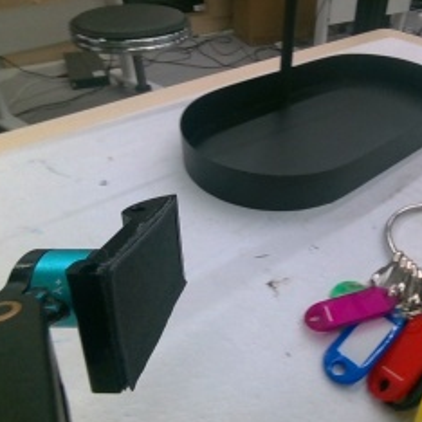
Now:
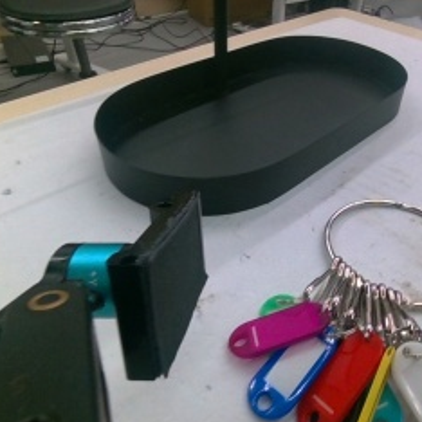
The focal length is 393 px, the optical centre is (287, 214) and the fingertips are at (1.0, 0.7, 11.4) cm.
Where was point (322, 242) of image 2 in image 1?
[383, 238]
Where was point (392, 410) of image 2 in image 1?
out of view
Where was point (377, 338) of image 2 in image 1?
out of view
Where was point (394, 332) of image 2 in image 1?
out of view
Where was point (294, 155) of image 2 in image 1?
[355, 161]
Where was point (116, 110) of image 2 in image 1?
[196, 115]
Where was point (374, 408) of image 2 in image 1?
out of view
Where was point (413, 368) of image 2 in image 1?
out of view
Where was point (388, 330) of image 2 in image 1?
out of view
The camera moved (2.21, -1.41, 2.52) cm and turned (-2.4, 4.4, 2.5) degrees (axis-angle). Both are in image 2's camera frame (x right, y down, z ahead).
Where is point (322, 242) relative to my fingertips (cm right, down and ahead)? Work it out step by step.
Same point in image 1: (383, 238)
Lens distortion: small
With the camera's turn undone = (383, 238) rotated by (2.4, -4.4, -2.5) degrees = (352, 218)
Shift in x = 352 - 322 = 30 px
Pixels from centre = 352 - 287 = 65 px
Depth = (focal length × move right - pixels from centre × move ahead) / shift = (393 × 2.21 - 65 × 2.52) / 30 = (868.53 - 163.8) / 30 = 704.73 / 30 = 23.5 cm
Right of the camera = (x - centre x) × depth / focal length = (322 - 287) × 23.5 / 393 = 2.1 cm
Down from the camera = (y - centre y) × depth / focal length = (242 - 214) × 23.5 / 393 = 1.7 cm
Offset = (right, down, depth) - fingertips = (2.1, 1.7, 23.5) - (1.0, 0.7, 11.4) = (1.1, 1.0, 12.1) cm
Would the fingertips close on that exact spot? no
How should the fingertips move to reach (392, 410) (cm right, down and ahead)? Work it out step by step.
Same point in image 1: out of view, so can't triangulate
Estimated depth ≈ 15.8 cm
Right of the camera = (x - centre x) × depth / focal length = (392 - 287) × 15.8 / 393 = 4.2 cm
Down from the camera = (y - centre y) × depth / focal length = (410 - 214) × 15.8 / 393 = 7.9 cm
Offset = (right, down, depth) - fingertips = (4.2, 7.9, 15.8) - (1.0, 0.7, 11.4) = (3.2, 7.2, 4.4) cm
Would the fingertips close on that exact spot? no
